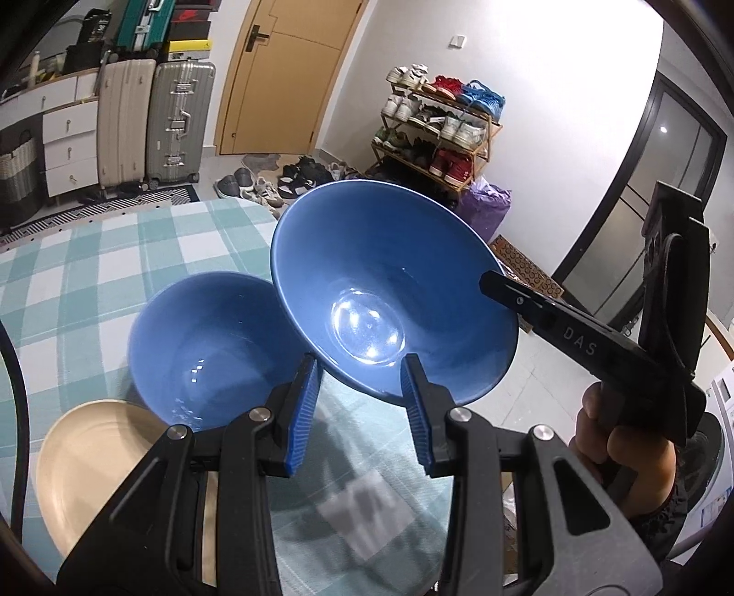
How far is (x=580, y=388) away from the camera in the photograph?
154.7 centimetres

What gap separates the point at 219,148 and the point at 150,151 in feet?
3.102

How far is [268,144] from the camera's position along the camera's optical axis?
2.461m

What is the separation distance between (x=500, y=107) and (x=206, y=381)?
2.085 meters

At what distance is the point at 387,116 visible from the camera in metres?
1.743

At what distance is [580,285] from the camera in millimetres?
1878

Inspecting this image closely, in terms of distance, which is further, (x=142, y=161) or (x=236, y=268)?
(x=142, y=161)

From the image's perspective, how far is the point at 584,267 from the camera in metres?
1.808

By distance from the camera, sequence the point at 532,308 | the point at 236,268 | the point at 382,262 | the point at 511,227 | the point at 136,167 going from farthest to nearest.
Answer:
the point at 511,227, the point at 136,167, the point at 236,268, the point at 382,262, the point at 532,308

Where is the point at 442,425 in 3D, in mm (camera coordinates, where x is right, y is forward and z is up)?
(26, 76, -43)

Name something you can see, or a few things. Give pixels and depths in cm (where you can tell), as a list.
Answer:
- beige plate [87, 459]
- resting blue bowl [207, 349]: 32.3 cm

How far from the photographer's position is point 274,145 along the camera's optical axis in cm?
251.1

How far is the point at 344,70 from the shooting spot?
7.304 ft

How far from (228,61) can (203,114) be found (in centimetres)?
75.9

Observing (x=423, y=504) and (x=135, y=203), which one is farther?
(x=135, y=203)

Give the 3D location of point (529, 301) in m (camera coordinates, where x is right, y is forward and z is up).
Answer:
(0.111, 0.159, -0.010)

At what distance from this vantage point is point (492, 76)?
4.677ft

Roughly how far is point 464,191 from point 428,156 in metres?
0.352
